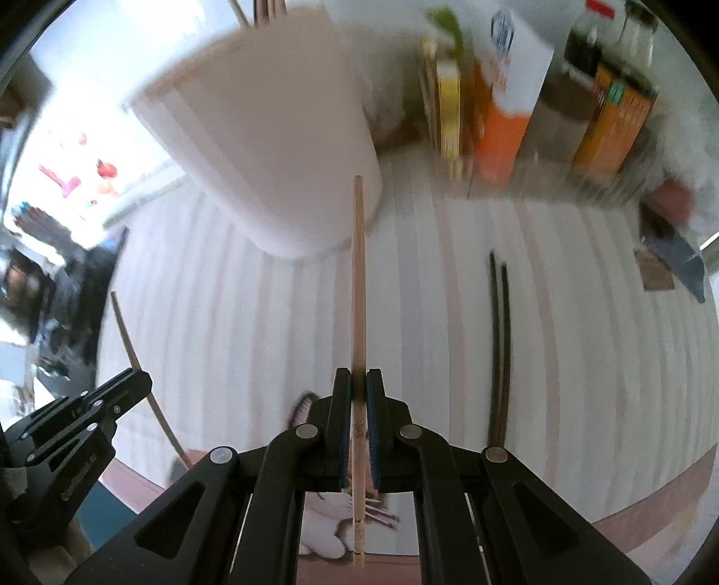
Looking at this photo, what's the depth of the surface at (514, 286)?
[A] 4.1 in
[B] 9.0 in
[B]
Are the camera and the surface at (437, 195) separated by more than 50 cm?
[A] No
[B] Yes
[A]
